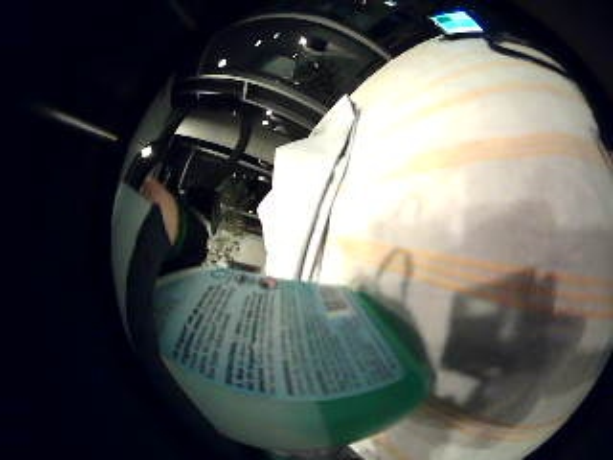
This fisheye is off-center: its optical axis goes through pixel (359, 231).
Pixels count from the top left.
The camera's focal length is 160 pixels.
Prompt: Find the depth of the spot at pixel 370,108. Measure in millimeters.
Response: That's 219 mm.

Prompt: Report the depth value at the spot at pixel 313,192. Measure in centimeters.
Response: Looks like 19.4 cm.

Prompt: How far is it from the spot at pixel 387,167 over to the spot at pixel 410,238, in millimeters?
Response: I get 77 mm.

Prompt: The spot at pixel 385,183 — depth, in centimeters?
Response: Somewhere near 13.8 cm.

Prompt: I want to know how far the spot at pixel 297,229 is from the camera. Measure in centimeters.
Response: About 19.2 cm.

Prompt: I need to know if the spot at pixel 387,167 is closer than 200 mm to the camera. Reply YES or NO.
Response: YES.

